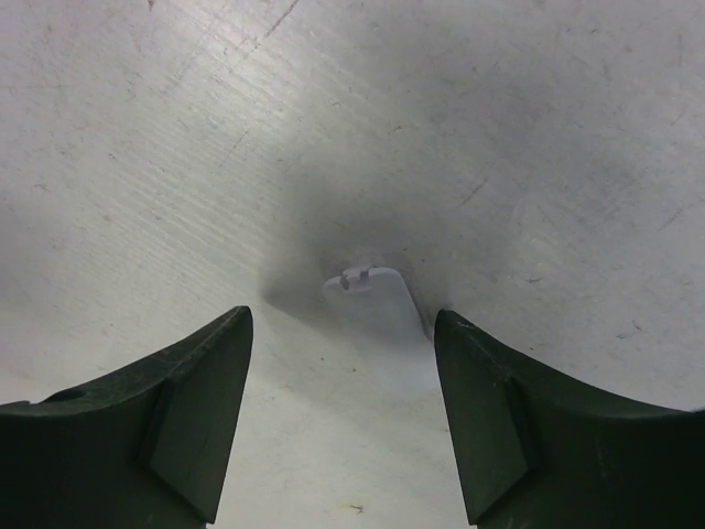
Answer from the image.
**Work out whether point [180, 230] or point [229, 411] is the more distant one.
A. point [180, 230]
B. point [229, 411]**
A

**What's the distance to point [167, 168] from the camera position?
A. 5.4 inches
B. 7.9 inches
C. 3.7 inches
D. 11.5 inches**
A

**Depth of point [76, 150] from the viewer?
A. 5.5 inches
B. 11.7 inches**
A

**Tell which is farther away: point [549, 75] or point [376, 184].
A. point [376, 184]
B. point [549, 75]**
A

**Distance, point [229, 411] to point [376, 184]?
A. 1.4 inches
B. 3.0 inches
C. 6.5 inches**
B

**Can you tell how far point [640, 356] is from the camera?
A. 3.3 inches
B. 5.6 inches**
B

